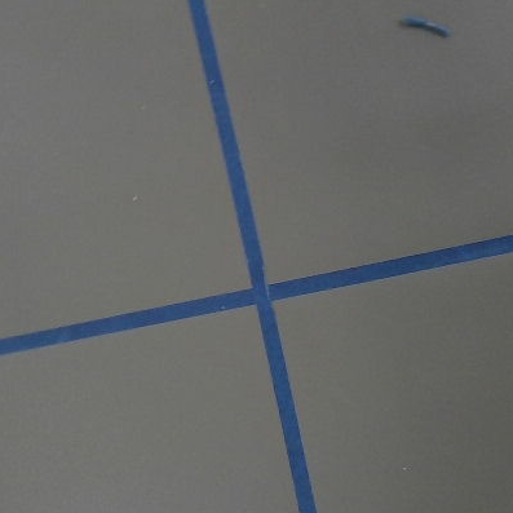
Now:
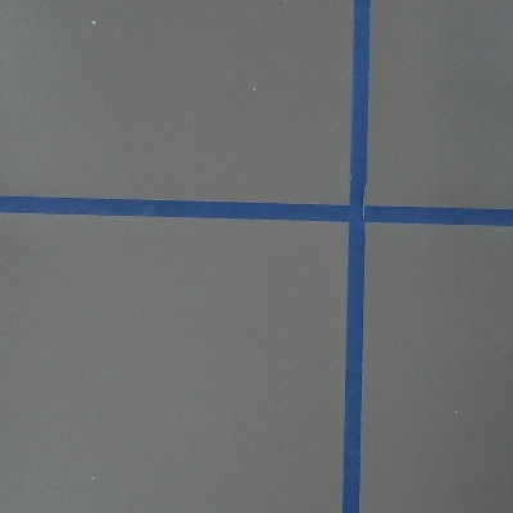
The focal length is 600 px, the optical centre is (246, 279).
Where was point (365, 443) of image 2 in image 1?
out of view
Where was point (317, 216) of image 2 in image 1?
[223, 306]
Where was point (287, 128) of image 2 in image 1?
[175, 228]
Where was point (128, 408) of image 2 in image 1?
out of view
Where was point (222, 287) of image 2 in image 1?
[149, 395]
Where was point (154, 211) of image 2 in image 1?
[69, 336]
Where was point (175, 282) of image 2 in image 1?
[103, 400]
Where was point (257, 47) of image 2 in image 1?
[129, 157]
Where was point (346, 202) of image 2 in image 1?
[249, 285]
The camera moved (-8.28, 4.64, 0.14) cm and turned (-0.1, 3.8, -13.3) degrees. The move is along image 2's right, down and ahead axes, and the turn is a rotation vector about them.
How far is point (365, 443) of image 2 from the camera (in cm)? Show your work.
Same point in image 1: out of view, so can't triangulate
Depth by eye ~ 35.5 cm
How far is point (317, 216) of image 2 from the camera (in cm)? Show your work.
Same point in image 1: (223, 306)
Lens distortion: small
Without the rotation = (223, 306) rotated by (0.1, -3.8, 13.3) degrees = (178, 294)
Parallax in x = 178 - 317 = -139 px
Pixels from centre = 178 - 246 = -68 px
Depth = (focal length * move right - pixels from centre * move ahead) / parallax = (600 * (-8.28) - (-68) * 0.14) / (-139) = (-4968 - (-9.52)) / (-139) = -4958.48 / (-139) = 35.7 cm
